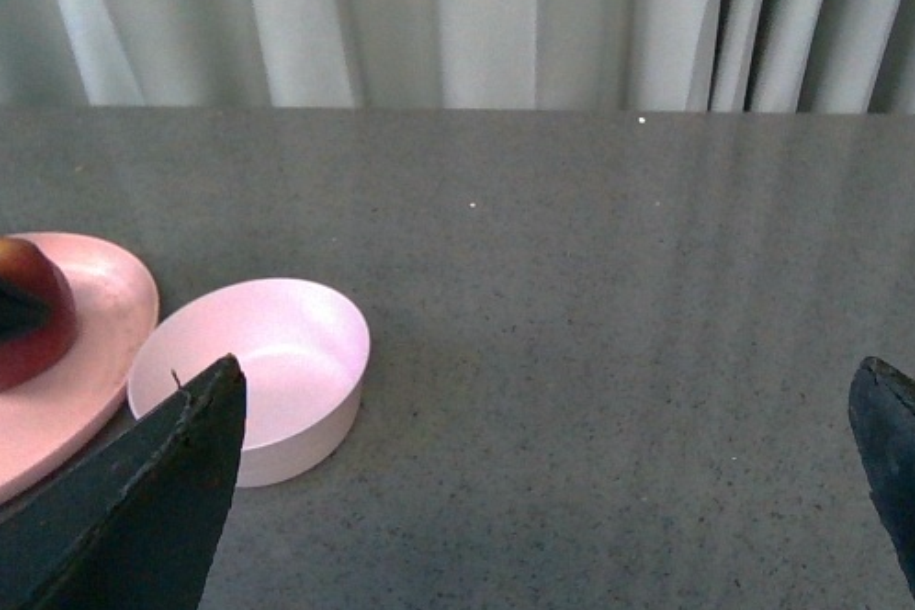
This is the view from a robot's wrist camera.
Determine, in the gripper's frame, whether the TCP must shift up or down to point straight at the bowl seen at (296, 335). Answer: down
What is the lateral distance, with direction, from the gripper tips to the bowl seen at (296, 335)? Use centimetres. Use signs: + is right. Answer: -12.0
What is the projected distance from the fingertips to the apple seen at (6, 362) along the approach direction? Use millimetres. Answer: 227
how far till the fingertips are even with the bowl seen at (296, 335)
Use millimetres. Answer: 259
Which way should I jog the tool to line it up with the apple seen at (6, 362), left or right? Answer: left
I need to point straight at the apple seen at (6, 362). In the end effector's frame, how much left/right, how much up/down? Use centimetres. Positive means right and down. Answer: (-27.3, 20.0)
